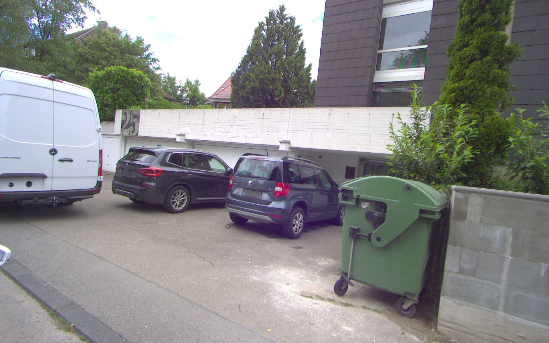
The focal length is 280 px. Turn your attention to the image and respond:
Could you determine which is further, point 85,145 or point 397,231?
point 85,145

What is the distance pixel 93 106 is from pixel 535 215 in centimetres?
723

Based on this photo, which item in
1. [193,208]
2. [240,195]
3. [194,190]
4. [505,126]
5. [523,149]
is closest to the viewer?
[523,149]

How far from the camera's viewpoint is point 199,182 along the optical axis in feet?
25.4

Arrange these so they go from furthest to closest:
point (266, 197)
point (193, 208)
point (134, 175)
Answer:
point (193, 208), point (134, 175), point (266, 197)

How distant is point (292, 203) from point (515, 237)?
3.70 meters

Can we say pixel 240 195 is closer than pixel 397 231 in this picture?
No

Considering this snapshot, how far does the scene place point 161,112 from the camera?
44.5ft

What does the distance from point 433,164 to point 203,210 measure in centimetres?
608

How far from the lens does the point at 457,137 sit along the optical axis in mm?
4124

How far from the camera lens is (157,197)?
679 cm

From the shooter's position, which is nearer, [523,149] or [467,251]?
[467,251]

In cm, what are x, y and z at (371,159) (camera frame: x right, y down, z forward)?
(376, -75, 1110)

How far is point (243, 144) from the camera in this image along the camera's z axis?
11.4 meters

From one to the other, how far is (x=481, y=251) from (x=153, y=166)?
21.2 feet

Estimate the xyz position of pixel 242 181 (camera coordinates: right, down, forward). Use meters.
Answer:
(-0.74, 0.04, 6.22)

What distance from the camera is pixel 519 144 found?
3714 millimetres

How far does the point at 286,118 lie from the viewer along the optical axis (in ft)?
32.7

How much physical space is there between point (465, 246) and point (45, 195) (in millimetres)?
6559

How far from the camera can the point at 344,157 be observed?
36.7 ft

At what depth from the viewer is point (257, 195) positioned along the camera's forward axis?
590 centimetres

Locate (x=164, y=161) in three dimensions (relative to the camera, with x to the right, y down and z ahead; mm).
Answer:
(-2740, -414, 6938)

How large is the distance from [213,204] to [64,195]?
455cm
